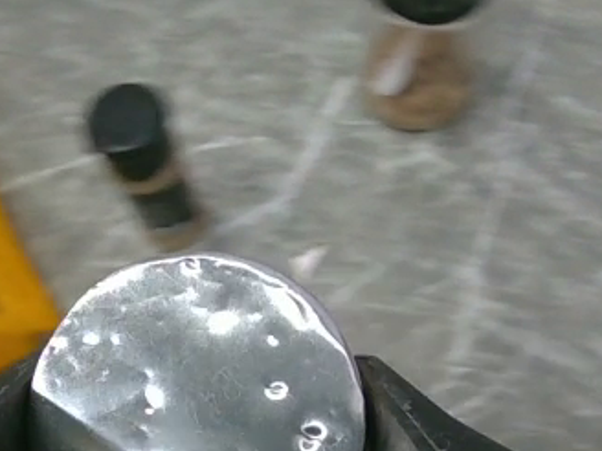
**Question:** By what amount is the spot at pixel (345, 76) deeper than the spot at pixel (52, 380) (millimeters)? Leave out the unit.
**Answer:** 340

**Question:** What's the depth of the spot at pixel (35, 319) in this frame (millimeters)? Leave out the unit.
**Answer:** 350

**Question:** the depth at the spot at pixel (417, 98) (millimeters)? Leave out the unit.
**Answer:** 417

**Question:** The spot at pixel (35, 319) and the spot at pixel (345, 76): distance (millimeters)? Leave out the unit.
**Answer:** 236

